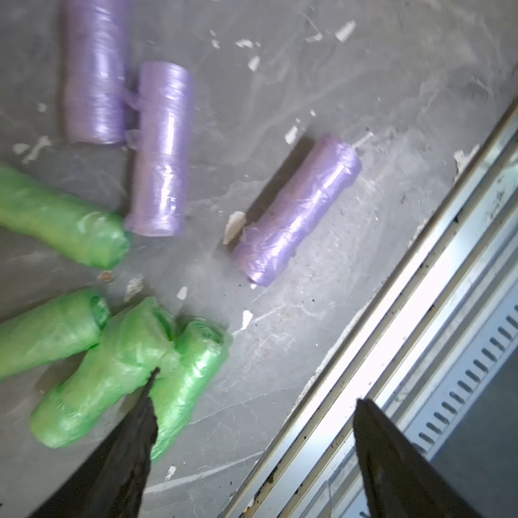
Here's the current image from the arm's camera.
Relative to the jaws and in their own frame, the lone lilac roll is 30 millimeters to the right, 24 millimeters up and 120 millimeters forward.
